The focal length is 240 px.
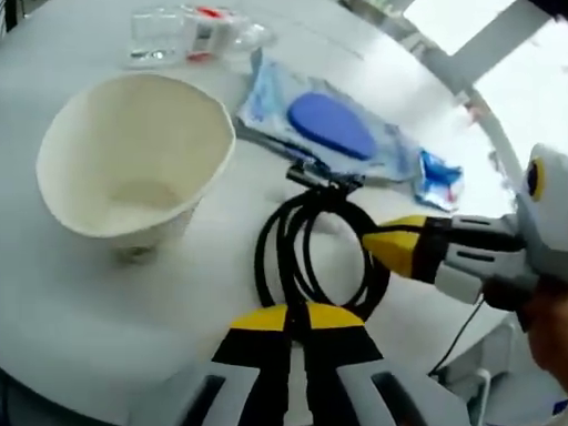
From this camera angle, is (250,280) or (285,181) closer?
(250,280)

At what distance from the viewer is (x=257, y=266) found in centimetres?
14.5

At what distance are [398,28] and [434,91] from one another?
7.575 ft

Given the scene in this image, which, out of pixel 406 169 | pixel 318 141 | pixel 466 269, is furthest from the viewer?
pixel 406 169

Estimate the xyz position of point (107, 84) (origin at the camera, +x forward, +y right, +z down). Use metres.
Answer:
(0.063, -0.071, -0.050)

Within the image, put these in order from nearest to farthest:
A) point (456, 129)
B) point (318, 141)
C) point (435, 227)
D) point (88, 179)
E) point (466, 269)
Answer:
1. point (88, 179)
2. point (466, 269)
3. point (435, 227)
4. point (318, 141)
5. point (456, 129)

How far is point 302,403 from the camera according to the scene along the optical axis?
123mm

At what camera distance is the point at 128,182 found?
128 mm

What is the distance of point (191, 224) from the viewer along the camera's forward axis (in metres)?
0.142

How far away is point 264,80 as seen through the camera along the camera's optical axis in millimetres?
197

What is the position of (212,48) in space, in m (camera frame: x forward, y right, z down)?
(0.187, -0.074, -0.165)

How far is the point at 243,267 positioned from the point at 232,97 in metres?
0.154

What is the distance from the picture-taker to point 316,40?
348 millimetres

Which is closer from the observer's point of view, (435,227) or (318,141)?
(435,227)

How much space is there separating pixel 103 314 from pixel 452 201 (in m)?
0.449

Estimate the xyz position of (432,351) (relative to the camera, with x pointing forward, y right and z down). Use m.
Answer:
(0.190, 0.162, 0.155)

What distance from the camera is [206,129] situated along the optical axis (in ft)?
0.293

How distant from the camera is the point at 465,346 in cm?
22.0

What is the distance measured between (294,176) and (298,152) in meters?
0.043

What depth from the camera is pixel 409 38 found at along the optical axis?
1963mm

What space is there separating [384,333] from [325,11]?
2.564 feet

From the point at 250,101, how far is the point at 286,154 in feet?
0.182

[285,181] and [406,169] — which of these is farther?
[406,169]
